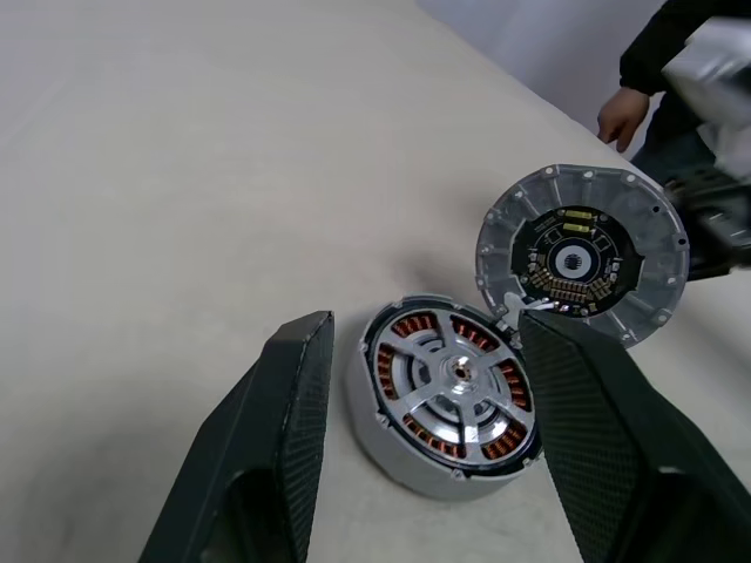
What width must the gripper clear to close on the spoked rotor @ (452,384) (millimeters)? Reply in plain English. Probably around 70 millimeters.
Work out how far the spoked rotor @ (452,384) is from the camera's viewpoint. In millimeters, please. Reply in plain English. 184 millimeters.
